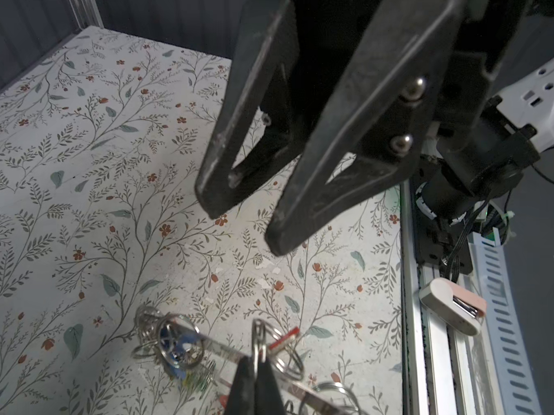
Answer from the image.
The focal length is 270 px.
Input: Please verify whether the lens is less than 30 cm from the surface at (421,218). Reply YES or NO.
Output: NO.
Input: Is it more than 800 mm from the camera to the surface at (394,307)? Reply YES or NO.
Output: NO.
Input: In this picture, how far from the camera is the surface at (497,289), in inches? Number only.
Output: 15.0
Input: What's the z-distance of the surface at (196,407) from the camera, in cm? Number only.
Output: 25.8
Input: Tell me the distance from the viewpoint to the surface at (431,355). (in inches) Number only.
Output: 12.7
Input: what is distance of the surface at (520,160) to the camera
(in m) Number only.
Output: 0.314
